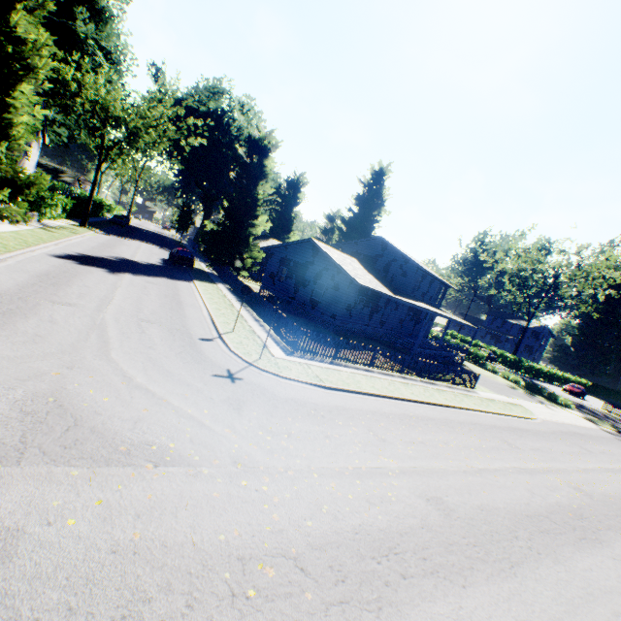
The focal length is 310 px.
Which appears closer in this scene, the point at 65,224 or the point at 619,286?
the point at 65,224

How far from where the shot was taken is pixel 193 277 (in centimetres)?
2608

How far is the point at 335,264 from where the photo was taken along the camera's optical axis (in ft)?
83.6

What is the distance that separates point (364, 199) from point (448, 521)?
5206cm

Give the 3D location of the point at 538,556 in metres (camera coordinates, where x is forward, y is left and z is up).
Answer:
(6.76, -4.95, -5.35)

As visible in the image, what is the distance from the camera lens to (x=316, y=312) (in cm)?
2588

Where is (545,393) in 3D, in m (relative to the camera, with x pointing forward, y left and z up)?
(32.59, -24.70, -8.71)

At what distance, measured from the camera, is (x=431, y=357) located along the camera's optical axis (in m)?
28.7

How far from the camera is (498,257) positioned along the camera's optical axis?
57.5 m

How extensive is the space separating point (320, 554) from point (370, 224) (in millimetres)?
53636

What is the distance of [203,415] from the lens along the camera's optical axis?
290 inches

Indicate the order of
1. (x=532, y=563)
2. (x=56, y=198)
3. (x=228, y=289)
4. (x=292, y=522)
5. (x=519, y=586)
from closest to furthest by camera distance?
(x=292, y=522) < (x=519, y=586) < (x=532, y=563) < (x=228, y=289) < (x=56, y=198)

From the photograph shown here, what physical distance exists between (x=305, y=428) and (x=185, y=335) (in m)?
6.54

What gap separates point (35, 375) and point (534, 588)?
10747 mm

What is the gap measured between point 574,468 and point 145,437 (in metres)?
17.1

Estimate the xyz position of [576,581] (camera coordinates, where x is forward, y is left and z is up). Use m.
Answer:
(6.42, -5.51, -5.61)

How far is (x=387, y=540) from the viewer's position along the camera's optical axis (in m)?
5.64

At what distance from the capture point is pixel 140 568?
3.80 m

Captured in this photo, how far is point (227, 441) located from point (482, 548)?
572cm

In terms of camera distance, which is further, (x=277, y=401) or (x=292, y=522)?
(x=277, y=401)

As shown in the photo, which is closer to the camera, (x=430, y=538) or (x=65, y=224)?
(x=430, y=538)

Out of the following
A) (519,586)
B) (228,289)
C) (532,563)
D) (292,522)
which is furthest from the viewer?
(228,289)

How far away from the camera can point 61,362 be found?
24.3 feet
